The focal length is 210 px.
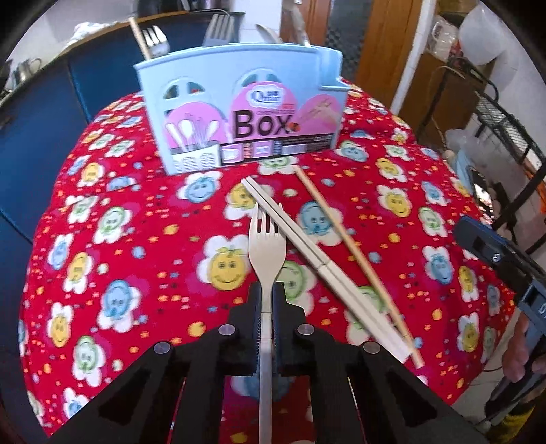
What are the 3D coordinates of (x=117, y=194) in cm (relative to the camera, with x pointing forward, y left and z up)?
(16.3, 14.6, 3.8)

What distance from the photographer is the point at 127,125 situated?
0.760 feet

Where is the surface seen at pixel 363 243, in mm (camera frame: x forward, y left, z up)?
(146, -71, -7)

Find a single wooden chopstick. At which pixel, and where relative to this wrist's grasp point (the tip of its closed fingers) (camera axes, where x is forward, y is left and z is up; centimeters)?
[355,253], offset (0.9, -6.2, 2.1)

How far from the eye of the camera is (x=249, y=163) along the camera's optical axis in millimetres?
188

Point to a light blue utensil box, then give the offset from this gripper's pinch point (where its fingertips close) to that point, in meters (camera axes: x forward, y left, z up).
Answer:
[239, 102], offset (0.011, 0.022, 0.137)

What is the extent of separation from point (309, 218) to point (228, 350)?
11.0 centimetres

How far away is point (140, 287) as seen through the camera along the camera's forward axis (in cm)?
12.3

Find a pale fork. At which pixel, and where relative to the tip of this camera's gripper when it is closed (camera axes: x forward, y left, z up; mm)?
(265, 246), offset (7, 1, 27)

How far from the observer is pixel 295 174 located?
17.8 cm

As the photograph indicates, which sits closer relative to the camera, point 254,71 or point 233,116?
point 254,71

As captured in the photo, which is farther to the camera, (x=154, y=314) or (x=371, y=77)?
(x=371, y=77)

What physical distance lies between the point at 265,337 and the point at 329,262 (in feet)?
0.200

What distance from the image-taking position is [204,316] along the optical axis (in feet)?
0.386

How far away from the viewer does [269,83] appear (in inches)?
5.28

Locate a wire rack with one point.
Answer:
(505,143)

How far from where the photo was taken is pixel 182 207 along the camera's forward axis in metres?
0.156

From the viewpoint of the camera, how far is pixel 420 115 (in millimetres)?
834

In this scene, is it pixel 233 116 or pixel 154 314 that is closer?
pixel 154 314

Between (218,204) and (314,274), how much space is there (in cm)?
8.7

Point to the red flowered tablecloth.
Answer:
(137, 239)

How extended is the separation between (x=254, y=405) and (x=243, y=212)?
0.129m
